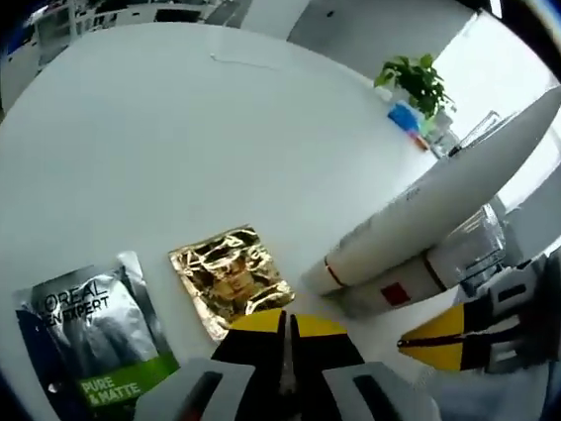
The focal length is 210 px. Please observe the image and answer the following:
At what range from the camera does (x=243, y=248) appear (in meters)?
0.14

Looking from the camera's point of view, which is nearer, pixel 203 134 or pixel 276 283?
pixel 276 283

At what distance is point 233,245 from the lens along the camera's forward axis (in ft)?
0.46

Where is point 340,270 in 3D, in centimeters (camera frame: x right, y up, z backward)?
(3.4, -3.4, -11.2)

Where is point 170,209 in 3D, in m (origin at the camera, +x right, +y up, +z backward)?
(-0.078, 0.001, -0.135)

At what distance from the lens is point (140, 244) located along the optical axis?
113 millimetres

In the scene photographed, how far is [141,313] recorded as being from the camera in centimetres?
9.0

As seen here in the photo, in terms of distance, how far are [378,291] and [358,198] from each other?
0.14 metres

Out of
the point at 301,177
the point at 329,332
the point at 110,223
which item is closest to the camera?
the point at 329,332

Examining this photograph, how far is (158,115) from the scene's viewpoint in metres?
0.18

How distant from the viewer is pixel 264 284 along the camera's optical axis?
13.2 cm

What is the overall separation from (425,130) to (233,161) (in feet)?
2.57

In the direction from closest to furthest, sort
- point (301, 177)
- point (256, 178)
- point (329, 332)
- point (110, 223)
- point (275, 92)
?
1. point (329, 332)
2. point (110, 223)
3. point (256, 178)
4. point (301, 177)
5. point (275, 92)

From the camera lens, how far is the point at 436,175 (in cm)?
6.4

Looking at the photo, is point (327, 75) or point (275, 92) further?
point (327, 75)

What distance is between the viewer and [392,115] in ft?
2.01

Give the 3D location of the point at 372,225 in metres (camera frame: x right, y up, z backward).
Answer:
(0.044, -0.007, -0.093)

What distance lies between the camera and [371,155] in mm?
328

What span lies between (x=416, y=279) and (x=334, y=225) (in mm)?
106

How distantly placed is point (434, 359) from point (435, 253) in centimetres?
7.2

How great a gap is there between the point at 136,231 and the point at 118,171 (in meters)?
0.06

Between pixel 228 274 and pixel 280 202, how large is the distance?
0.259 feet

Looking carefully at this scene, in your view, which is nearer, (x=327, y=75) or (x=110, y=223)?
(x=110, y=223)
